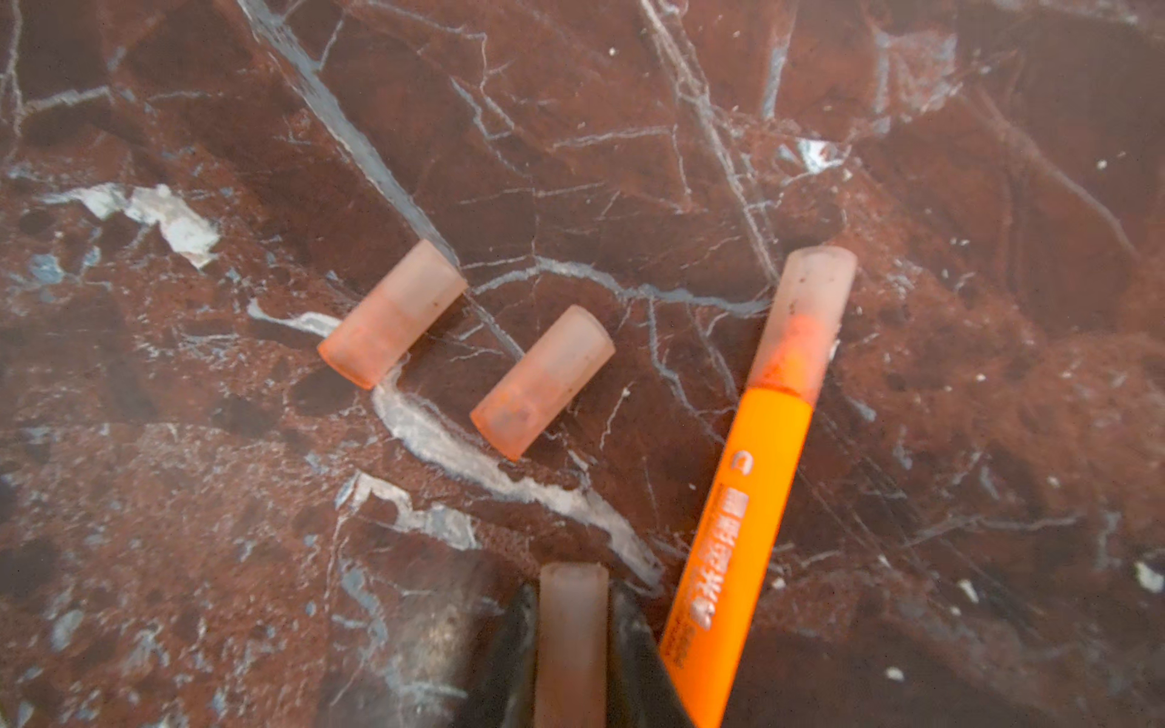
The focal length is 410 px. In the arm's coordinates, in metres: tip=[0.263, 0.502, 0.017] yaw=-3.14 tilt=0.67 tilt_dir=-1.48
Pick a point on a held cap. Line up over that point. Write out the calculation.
Held cap: at (572, 611)
Spot straight below the gripper: (562, 601)
Offset right in the picture ≈ 0.002 m
Offset up in the picture ≈ -0.001 m
Picture right, in the arm's axes = (cos(yaw), sin(yaw)) = (cos(-3.14), sin(-3.14)) = (-1.000, -0.002)
Picture up, in the arm's axes = (-sin(yaw), cos(yaw)) = (0.002, -1.000)
Move = offset right × picture right + offset up × picture up = 0.002 × (-1.000, -0.002) + (-0.001) × (0.002, -1.000) = (-0.002, 0.001) m
Goal = tip + move = (0.263, 0.502) + (-0.002, 0.001) = (0.261, 0.503) m
Distance to move = √((-0.002)² + 0.001²) = 0.002 m
Lined up already (within 0.02 m)? 0.002 < 0.02, so yes
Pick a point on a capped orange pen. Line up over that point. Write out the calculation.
Capped orange pen: at (756, 504)
Spot straight below the gripper: (562, 601)
Offset right in the picture ≈ 0.042 m
Offset up in the picture ≈ 0.021 m
Picture right, in the arm's axes = (cos(yaw), sin(yaw)) = (cos(-3.14), sin(-3.14)) = (-1.000, -0.002)
Picture up, in the arm's axes = (-sin(yaw), cos(yaw)) = (0.002, -1.000)
Move = offset right × picture right + offset up × picture up = 0.042 × (-1.000, -0.002) + 0.021 × (0.002, -1.000) = (-0.042, -0.021) m
Goal = tip + move = (0.263, 0.502) + (-0.042, -0.021) = (0.221, 0.481) m
Distance to move = √((-0.042)² + (-0.021)²) = 0.047 m
Lined up already (within 0.02 m)? 0.047 ≥ 0.02, so no
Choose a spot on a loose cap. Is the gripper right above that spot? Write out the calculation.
Loose cap: at (392, 314)
Spot straight below the gripper: (562, 601)
Offset right in the picture ≈ -0.040 m
Offset up in the picture ≈ 0.061 m
Picture right, in the arm's axes = (cos(yaw), sin(yaw)) = (cos(-3.14), sin(-3.14)) = (-1.000, -0.002)
Picture up, in the arm's axes = (-sin(yaw), cos(yaw)) = (0.002, -1.000)
Move = offset right × picture right + offset up × picture up = -0.040 × (-1.000, -0.002) + 0.061 × (0.002, -1.000) = (0.040, -0.061) m
Goal = tip + move = (0.263, 0.502) + (0.040, -0.061) = (0.303, 0.441) m
Distance to move = √(0.040² + (-0.061)²) = 0.073 m
Lined up (within 0.02 m)? 0.073 ≥ 0.02, so no
